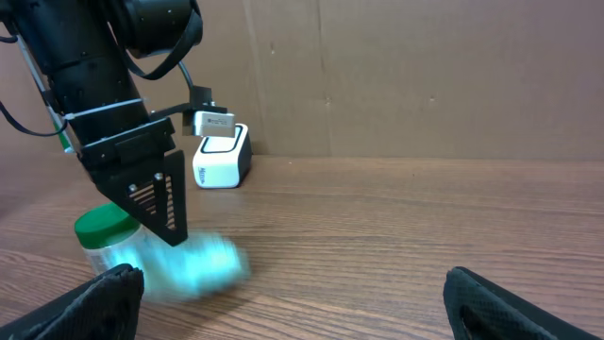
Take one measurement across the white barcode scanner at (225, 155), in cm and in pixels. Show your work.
Physical size ≈ 11.3 cm
Edge pixels: (193, 158), (251, 154)
Size in the image = √((251 − 193)² + (158 − 154)²) = 58 px
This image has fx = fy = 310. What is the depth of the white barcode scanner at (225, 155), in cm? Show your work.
Distance from the camera = focal length × physical size / size in the image = 310 × 11.3 / 58 = 60.4 cm
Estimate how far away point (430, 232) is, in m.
0.392
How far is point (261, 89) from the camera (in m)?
0.647
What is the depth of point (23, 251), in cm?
46.2
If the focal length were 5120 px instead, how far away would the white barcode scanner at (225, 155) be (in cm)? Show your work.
Distance from the camera = focal length × physical size / size in the image = 5120 × 11.3 / 58 = 997.5 cm
